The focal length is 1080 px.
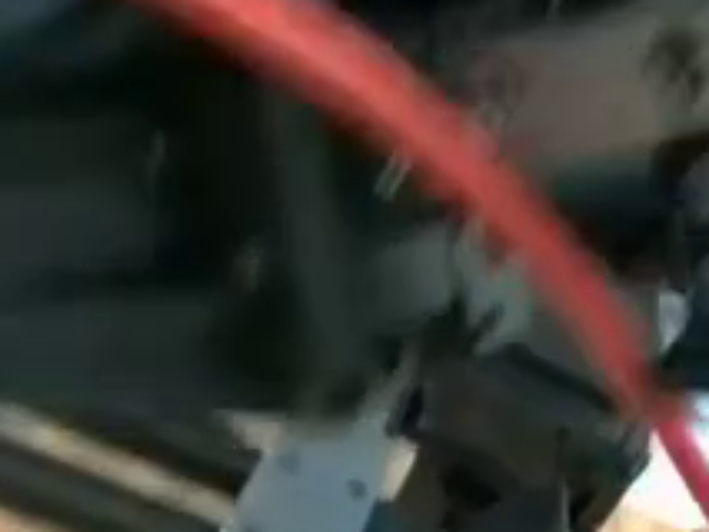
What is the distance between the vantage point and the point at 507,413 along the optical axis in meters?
0.356

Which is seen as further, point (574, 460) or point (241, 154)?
point (574, 460)

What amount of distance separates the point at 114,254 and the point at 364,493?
355 mm

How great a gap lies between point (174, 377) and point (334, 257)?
21 mm

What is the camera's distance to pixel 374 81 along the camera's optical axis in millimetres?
97

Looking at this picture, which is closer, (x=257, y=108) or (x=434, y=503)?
(x=257, y=108)

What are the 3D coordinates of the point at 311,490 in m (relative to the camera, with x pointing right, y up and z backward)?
(-0.016, -0.092, -0.448)

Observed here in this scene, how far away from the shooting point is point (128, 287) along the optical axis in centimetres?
11.2

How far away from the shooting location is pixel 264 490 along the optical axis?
0.440 m

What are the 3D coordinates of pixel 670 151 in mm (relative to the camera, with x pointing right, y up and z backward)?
(29, 11, -96)

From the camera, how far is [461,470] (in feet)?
1.245

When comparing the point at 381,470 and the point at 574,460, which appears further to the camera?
the point at 381,470

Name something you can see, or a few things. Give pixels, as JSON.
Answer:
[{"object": "cord", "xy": [457, 144]}]

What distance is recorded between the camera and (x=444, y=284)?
0.115 metres

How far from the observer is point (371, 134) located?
10.9cm

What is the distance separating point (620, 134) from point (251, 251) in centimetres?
3.8

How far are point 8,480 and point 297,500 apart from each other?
105 millimetres

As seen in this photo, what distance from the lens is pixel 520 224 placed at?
3.97 inches
